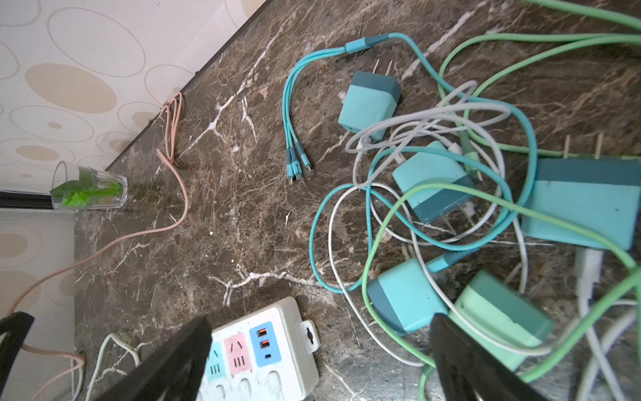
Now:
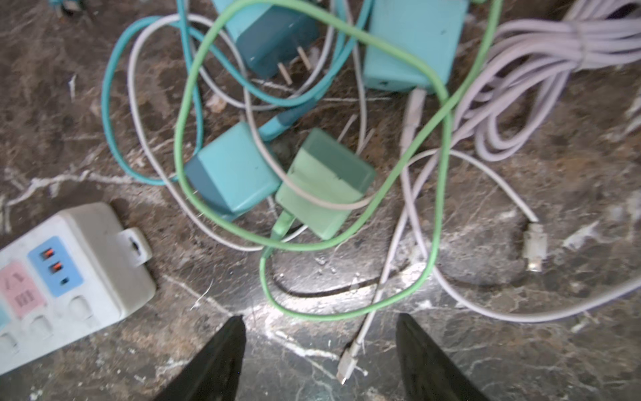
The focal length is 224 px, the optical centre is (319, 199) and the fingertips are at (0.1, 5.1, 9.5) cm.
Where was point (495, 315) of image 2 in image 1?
out of view
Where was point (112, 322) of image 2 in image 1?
[295, 400]
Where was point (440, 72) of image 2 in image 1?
[620, 242]
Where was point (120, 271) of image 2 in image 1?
[303, 357]
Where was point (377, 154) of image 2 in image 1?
[544, 293]
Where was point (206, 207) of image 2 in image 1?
[382, 321]
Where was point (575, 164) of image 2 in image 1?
out of view
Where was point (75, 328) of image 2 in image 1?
[267, 397]
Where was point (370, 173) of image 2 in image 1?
[547, 322]
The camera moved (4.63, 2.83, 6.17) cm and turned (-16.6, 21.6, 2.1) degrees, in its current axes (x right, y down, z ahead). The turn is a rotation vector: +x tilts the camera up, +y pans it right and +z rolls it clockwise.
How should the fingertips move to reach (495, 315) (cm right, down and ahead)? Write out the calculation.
Match in image 1: out of view, so can't triangulate
Depth by eye ≈ 13.0 cm
Right of the camera ≈ 10.2 cm
Down from the camera ≈ 6.3 cm
From the fingertips = (right, down, depth) − fingertips = (10.2, 6.3, 13.0) − (0.1, 5.1, 9.5) = (10.1, 1.2, 3.5) cm
If I closed now, would that point be between the fingertips? no
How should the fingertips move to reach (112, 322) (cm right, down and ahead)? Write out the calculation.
Match in image 1: (295, 400)
Lens distortion: small
Corrected for the turn = (295, 400) rotated by (16.6, -21.6, -2.1) degrees = (221, 320)
Parallax in x = 221 − 112 = 109 px
Pixels from centre = 221 − 319 = -98 px
Depth = (focal length × move right − pixels from centre × move ahead) ÷ parallax = (224 × 4.63 − (-98) × 6.17) ÷ 109 = (1037.12 − (-604.66)) ÷ 109 = 1641.78 ÷ 109 = 15.1 cm
Right of the camera ≈ -14.0 cm
Down from the camera ≈ 7.8 cm
From the fingertips = (right, down, depth) − fingertips = (-14.0, 7.8, 15.1) − (0.1, 5.1, 9.5) = (-14.1, 2.7, 5.6) cm
If I closed now, would that point be between the fingertips? no
